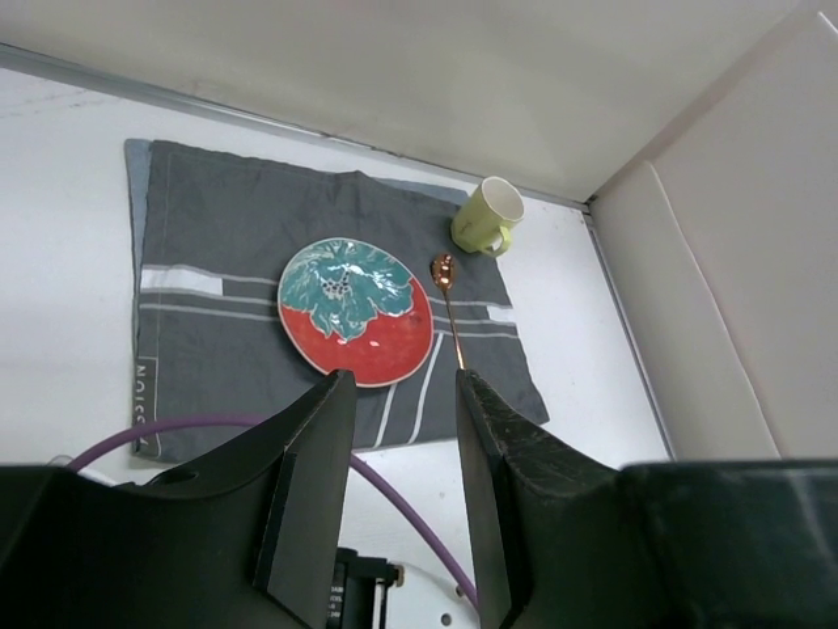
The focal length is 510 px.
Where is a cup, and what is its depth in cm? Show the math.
Location: (485, 222)
Edge pixels: (471, 252), (507, 181)
Apparent span = sqrt((507 - 471)**2 + (252 - 181)**2) = 80 px
Real span ~ 12.4 cm
Distance from the camera = focal length * real span / apparent span = 510 * 12.4 / 80 = 79.0 cm
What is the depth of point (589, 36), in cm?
75.6
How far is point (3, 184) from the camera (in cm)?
54.3
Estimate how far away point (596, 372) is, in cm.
88.5
